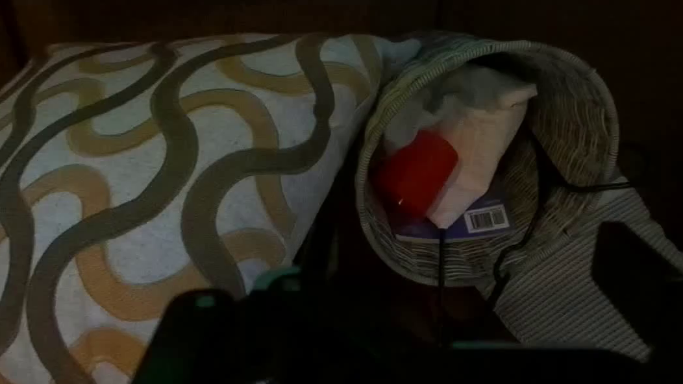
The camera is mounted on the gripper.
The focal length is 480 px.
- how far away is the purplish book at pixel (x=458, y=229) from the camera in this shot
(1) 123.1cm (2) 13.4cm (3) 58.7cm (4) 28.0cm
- (3)
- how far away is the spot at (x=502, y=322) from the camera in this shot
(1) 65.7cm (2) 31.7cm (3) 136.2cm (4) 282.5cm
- (1)
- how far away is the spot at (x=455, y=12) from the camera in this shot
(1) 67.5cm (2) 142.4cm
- (1)
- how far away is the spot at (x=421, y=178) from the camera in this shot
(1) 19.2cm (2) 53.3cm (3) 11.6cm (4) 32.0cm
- (2)
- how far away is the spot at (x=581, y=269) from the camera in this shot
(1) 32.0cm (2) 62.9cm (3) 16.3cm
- (2)
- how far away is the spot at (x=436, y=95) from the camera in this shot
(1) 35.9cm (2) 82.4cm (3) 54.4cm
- (3)
